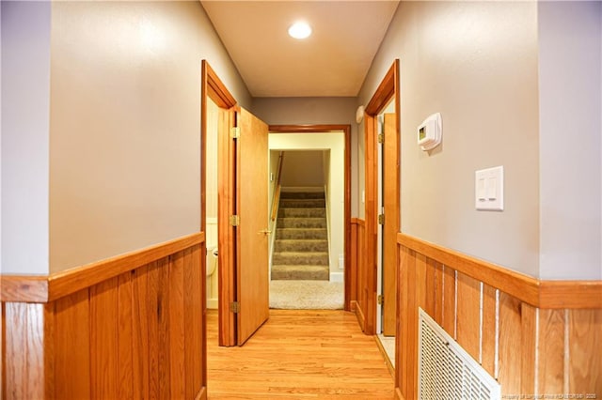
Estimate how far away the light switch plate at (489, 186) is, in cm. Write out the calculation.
Edges: (490, 167), (490, 210)
True size ≈ 12.5 cm
Size in the image = 210 − 167 = 43 px
Focal length ≈ 300 px
Depth = focal length × true size / size in the image = 300 × 12.5 / 43 = 87.2 cm
